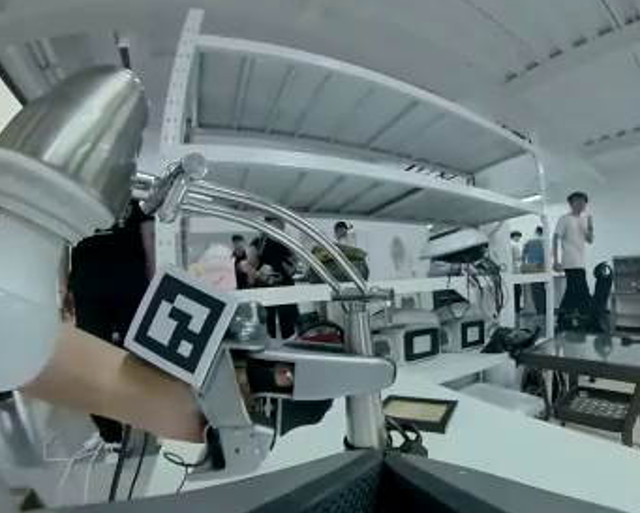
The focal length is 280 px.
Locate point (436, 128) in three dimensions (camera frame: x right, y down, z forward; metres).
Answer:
(0.594, -0.711, 1.410)

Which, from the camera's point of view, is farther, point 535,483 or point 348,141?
point 348,141

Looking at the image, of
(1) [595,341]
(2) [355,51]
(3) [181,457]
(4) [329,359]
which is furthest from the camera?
(2) [355,51]

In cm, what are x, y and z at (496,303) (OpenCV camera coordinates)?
(79.9, 19.7, 111.1)

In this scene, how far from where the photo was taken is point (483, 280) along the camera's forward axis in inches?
43.95

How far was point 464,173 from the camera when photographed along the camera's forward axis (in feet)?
6.50

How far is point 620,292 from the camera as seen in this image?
9.215 ft

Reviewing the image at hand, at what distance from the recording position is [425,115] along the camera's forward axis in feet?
4.25

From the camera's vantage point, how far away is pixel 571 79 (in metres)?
1.86

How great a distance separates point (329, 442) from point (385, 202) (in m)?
1.21

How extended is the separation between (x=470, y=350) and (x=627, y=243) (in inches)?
167.80

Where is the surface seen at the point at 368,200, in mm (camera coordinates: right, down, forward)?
(231, -279, 1378)

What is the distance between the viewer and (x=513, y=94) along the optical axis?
210.5 cm

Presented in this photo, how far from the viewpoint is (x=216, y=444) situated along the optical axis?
0.608 feet

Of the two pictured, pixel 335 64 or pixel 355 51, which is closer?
pixel 335 64

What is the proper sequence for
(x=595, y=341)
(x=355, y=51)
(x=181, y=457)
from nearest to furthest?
(x=181, y=457), (x=595, y=341), (x=355, y=51)

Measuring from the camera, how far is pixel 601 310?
1723 millimetres

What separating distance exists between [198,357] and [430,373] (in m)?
1.09

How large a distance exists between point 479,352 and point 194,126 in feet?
5.96

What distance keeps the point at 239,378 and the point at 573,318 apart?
9.894ft

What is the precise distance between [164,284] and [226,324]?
2.03 inches

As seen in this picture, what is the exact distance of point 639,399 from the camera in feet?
1.80

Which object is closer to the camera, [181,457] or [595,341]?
[181,457]
